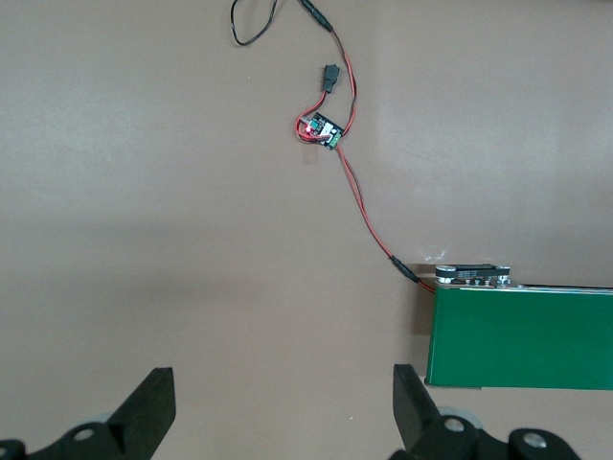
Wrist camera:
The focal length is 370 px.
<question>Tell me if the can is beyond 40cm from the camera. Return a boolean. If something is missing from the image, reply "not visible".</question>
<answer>not visible</answer>
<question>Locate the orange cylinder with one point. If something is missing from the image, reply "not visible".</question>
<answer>not visible</answer>
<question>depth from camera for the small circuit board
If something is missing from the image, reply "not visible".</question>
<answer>about 54cm</answer>
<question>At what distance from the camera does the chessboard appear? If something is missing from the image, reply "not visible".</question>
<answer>not visible</answer>
